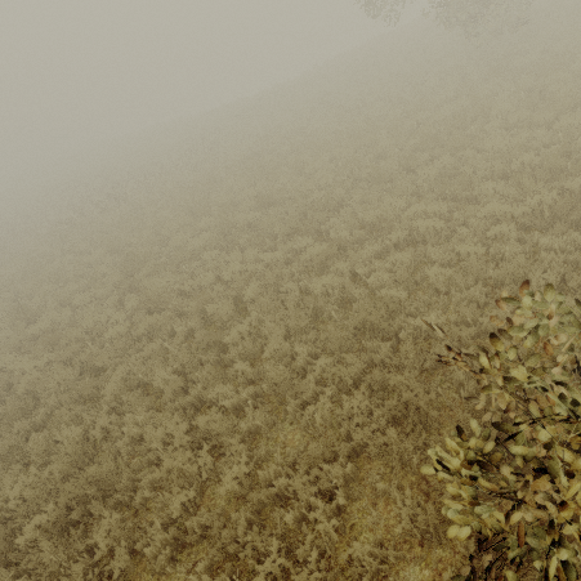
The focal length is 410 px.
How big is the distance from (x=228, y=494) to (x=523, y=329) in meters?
4.77

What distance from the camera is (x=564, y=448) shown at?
7.47ft

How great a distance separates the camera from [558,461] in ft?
7.35

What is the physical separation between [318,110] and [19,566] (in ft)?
72.1

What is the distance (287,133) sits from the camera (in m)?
19.2

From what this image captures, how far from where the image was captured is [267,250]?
11.2 meters

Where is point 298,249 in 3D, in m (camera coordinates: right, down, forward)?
(0.23, -1.04, 10.50)

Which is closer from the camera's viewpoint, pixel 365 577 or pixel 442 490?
pixel 365 577

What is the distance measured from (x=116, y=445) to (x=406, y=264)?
20.0ft

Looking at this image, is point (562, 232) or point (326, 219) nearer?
point (562, 232)

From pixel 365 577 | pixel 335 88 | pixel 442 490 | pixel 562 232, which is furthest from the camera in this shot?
pixel 335 88

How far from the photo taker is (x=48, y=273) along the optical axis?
1664 centimetres

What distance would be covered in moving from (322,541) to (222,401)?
322 cm

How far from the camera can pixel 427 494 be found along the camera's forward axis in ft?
15.2

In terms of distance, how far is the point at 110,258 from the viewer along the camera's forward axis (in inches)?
598

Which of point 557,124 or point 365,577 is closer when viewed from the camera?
point 365,577

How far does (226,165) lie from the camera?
19961 mm

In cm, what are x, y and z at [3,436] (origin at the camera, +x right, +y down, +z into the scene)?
(-581, 298, 883)

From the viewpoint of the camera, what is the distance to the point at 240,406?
695 cm

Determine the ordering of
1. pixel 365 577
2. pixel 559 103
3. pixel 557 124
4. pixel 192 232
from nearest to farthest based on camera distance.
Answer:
pixel 365 577, pixel 557 124, pixel 559 103, pixel 192 232

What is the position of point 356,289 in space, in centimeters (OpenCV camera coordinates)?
(130, -2, 796)
